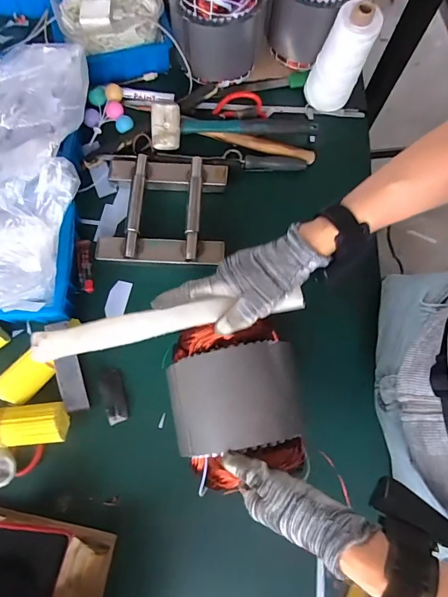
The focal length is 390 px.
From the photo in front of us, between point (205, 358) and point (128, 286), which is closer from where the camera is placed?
point (205, 358)

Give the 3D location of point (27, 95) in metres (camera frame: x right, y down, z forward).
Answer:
(-0.269, -0.278, 0.510)

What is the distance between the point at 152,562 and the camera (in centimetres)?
50.3

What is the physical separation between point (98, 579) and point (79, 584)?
22mm

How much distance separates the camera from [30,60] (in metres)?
0.493

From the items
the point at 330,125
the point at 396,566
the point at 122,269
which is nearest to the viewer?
the point at 396,566

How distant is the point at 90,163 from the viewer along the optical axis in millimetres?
639

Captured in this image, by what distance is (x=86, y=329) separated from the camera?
0.425 m

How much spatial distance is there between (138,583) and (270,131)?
0.684 meters

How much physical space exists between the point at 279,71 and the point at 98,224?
438mm

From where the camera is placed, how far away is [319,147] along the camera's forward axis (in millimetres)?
660

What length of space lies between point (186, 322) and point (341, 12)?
0.494 metres

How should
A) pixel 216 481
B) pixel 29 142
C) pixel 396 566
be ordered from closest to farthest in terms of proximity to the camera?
pixel 396 566 < pixel 216 481 < pixel 29 142

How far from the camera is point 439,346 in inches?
15.20

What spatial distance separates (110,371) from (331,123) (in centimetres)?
54.9

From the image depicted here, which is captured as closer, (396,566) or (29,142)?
(396,566)

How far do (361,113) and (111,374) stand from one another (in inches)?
24.60

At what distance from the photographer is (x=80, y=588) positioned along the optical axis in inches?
17.29

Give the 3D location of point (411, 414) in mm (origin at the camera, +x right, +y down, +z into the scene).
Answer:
(182, 113, 391)

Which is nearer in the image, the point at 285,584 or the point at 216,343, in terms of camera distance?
the point at 216,343

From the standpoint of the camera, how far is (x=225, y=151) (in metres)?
0.651

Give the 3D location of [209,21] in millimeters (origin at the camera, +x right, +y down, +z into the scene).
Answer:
(-22, -416, 570)

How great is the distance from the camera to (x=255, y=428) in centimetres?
40.6
